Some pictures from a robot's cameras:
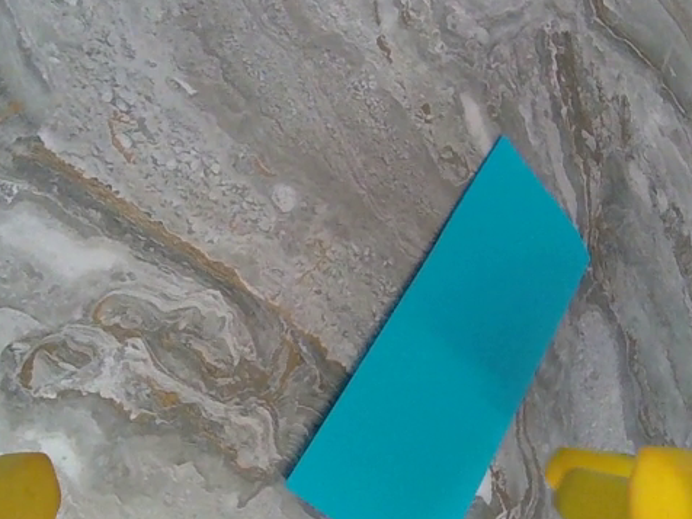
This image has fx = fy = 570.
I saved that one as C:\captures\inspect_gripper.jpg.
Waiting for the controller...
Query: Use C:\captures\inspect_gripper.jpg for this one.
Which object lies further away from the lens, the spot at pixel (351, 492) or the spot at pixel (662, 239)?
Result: The spot at pixel (662, 239).
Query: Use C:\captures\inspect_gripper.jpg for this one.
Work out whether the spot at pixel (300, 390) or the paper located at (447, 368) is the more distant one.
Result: The paper located at (447, 368).
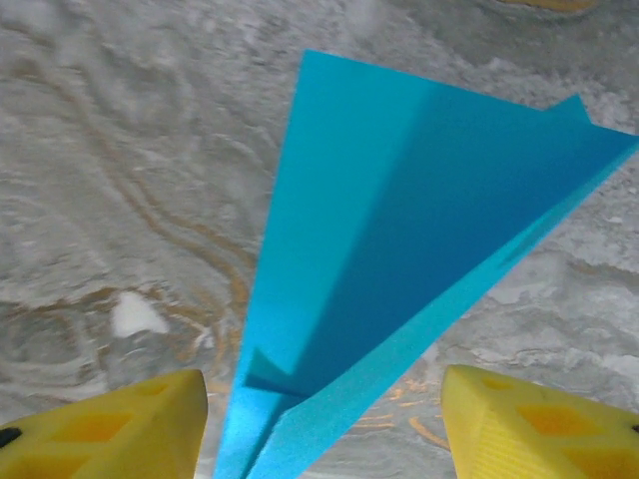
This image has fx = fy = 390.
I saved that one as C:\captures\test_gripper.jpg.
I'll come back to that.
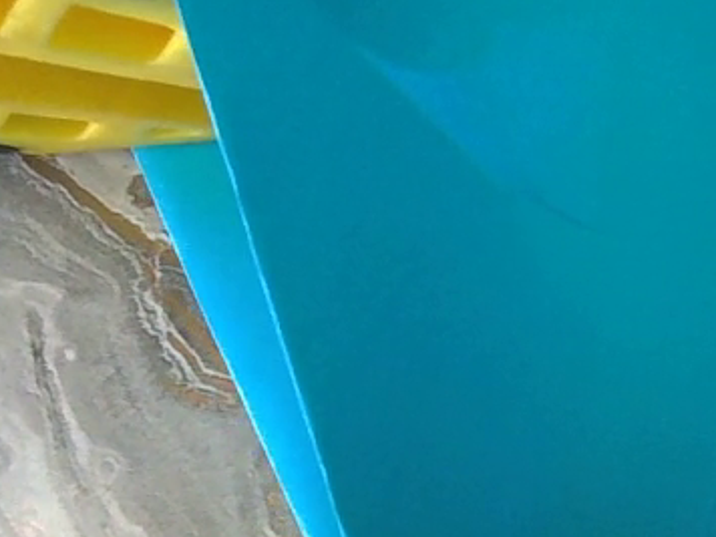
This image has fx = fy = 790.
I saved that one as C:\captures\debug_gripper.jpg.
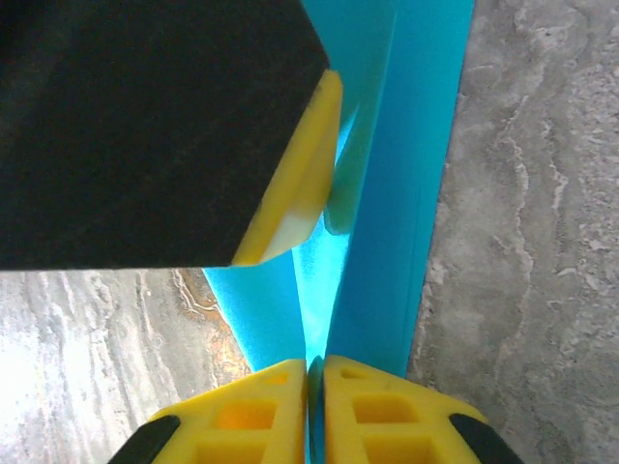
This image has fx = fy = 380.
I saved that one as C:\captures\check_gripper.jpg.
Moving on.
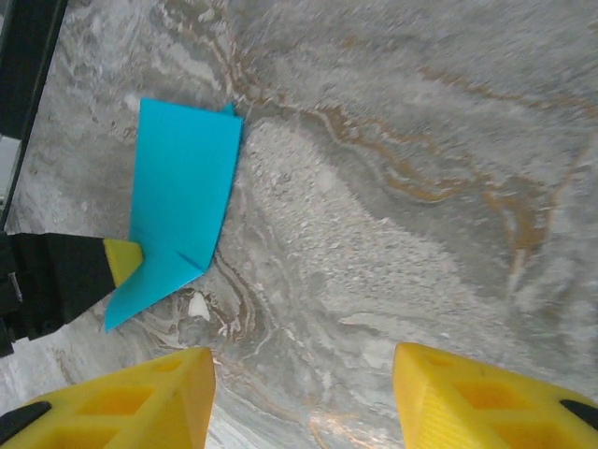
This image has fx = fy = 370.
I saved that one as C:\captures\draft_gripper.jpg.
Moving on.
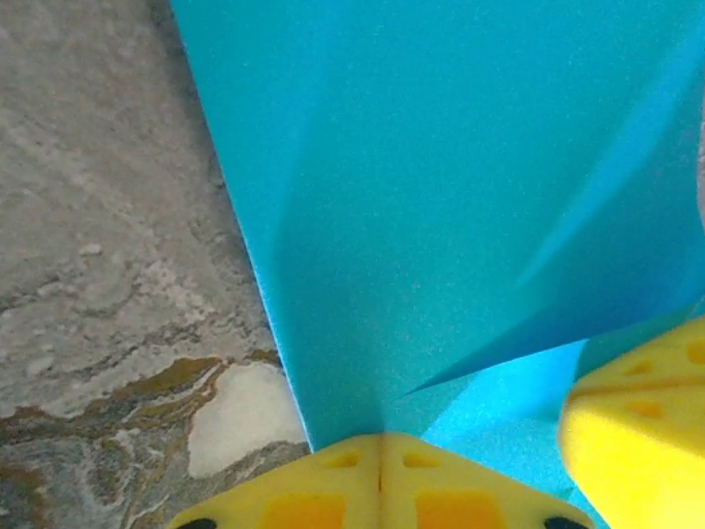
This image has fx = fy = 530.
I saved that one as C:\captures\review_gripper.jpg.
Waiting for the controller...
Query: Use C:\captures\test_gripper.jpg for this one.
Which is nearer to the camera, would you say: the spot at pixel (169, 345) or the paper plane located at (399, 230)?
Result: The paper plane located at (399, 230).
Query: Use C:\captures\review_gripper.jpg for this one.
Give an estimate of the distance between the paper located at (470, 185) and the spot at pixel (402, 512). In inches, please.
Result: 1.9 inches.
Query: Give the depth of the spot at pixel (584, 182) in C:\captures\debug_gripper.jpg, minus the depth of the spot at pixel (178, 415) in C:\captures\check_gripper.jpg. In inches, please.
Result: 0.9 inches.
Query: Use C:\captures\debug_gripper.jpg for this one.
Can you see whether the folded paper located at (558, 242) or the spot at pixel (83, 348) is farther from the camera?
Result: The spot at pixel (83, 348).
